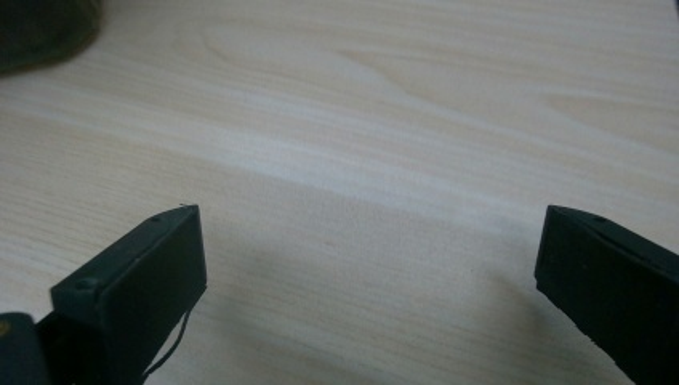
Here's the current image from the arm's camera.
<question>Is the separation between the box located at <44, 32> and the camera under 3.3 inches? Return a boolean.</question>
<answer>false</answer>
<question>Identify the one closer to the camera: the spot at <489, 334> or the spot at <245, 105>.</question>
<answer>spot at <489, 334></answer>
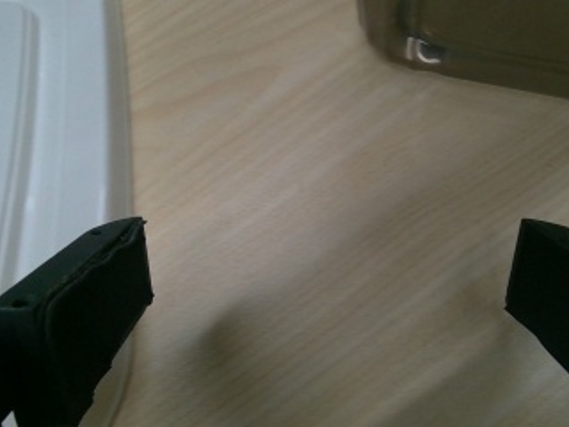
<question>Is the separation between the lid located at <13, 150> and the camera under 10 inches? Return a boolean.</question>
<answer>true</answer>
